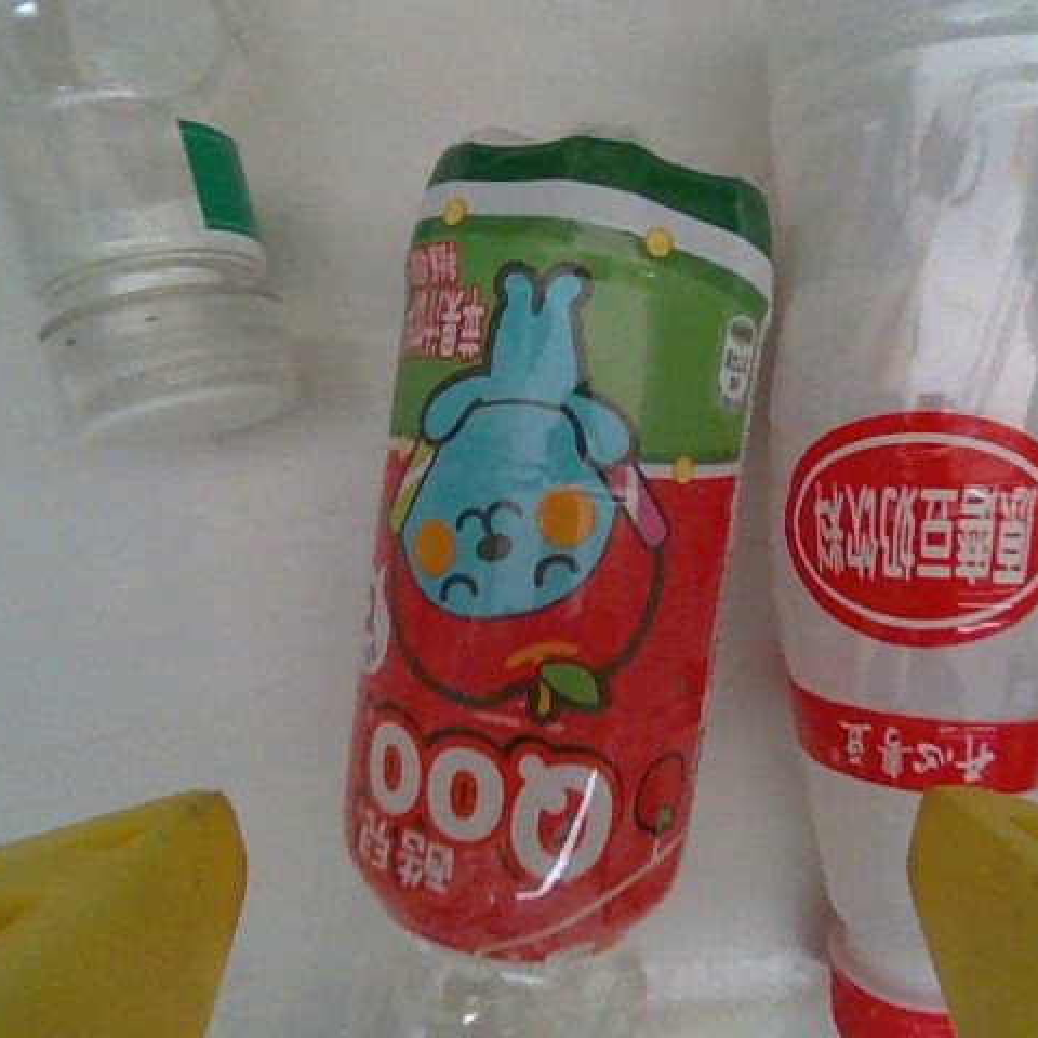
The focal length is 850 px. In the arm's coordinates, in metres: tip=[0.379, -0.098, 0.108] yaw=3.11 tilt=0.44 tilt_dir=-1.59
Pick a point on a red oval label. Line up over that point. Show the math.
Red oval label: pixel (933, 543)
Going straight down, the gripper lands at: (576, 758)
Gap right in the image ≈ 0.055 m
Gap up in the image ≈ 0.030 m
Image right, in the arm's axes = (cos(yaw), sin(yaw)) = (cos(3.11), sin(3.11)) = (-1.000, 0.032)
Image up, in the arm's axes = (-sin(yaw), cos(yaw)) = (-0.032, -1.000)
Move = gap right × image right + gap up × image up = 0.055 × (-1.000, 0.032) + 0.030 × (-0.032, -1.000) = (-0.056, -0.028) m
New position = tip + move = (0.379, -0.098) + (-0.056, -0.028) = (0.323, -0.126) m
Distance to move = √((-0.056)² + (-0.028)²) = 0.063 m
Lined up before the move (within 0.02 m)? 0.063 ≥ 0.02, so no
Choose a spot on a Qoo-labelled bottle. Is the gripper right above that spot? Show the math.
Qoo-labelled bottle: pixel (550, 584)
Going straight down, the gripper lands at: (576, 758)
Gap right in the image ≈ -0.003 m
Gap up in the image ≈ 0.025 m
Image right, in the arm's axes = (cos(yaw), sin(yaw)) = (cos(3.11), sin(3.11)) = (-1.000, 0.032)
Image up, in the arm's axes = (-sin(yaw), cos(yaw)) = (-0.032, -1.000)
Move = gap right × image right + gap up × image up = -0.003 × (-1.000, 0.032) + 0.025 × (-0.032, -1.000) = (0.002, -0.025) m
New position = tip + move = (0.379, -0.098) + (0.002, -0.025) = (0.381, -0.123) m
Distance to move = √(0.002² + (-0.025)²) = 0.025 m
Lined up (within 0.02 m)? 0.025 ≥ 0.02, so no
